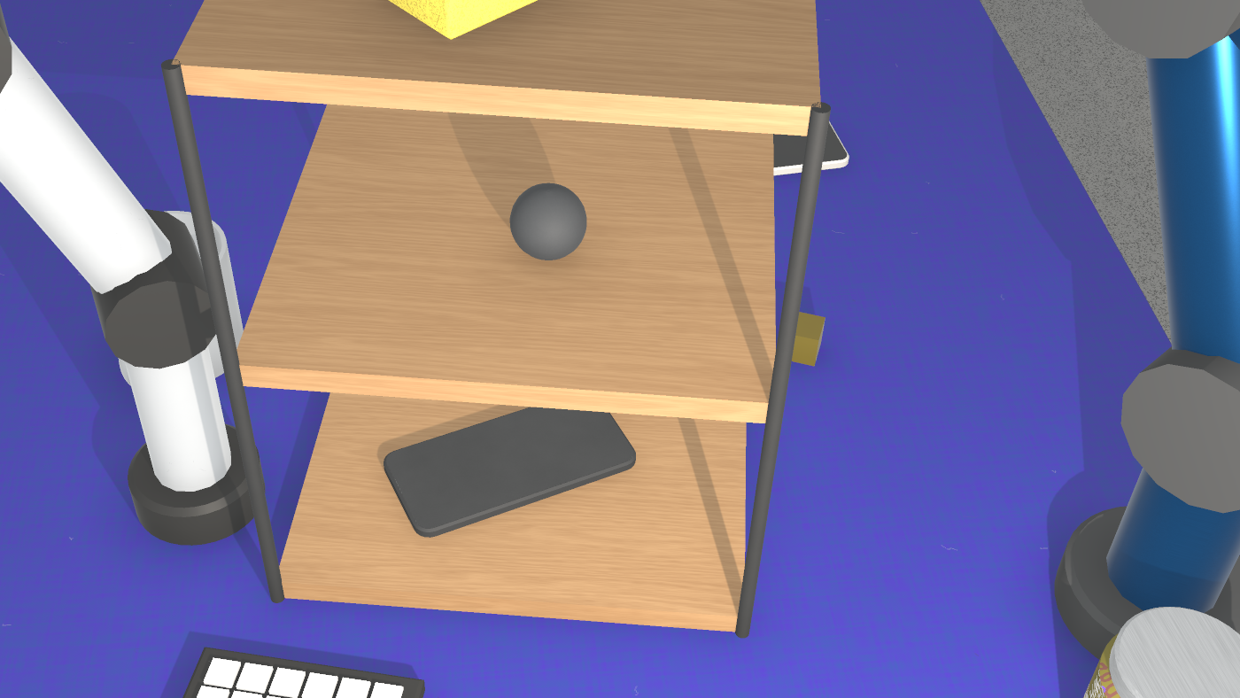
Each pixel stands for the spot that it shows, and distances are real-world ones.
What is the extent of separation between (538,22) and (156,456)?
39.2cm

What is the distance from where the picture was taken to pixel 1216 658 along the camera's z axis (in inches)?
30.80

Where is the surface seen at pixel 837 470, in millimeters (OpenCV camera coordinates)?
(145, 81, 1001)

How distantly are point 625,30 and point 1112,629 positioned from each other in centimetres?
46.0

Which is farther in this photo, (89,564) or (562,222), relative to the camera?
(89,564)

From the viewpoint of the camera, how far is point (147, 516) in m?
0.924

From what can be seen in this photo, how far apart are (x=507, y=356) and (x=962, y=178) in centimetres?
58.7

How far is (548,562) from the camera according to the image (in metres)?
0.917

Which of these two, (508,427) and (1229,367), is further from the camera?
(508,427)

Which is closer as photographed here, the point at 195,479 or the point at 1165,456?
the point at 1165,456

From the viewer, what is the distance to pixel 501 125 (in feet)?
3.075

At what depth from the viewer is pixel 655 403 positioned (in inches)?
30.47

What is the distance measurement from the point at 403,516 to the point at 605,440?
0.459ft

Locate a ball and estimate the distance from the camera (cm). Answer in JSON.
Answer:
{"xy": [548, 221], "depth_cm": 81.4}

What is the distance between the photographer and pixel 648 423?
100.5cm

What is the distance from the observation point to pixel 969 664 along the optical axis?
0.891m

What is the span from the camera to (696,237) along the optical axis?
2.832 ft

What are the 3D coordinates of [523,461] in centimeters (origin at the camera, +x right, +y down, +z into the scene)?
(-6.2, 7.2, 96.6)

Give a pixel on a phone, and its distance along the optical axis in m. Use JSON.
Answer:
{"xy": [504, 465], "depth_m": 0.963}
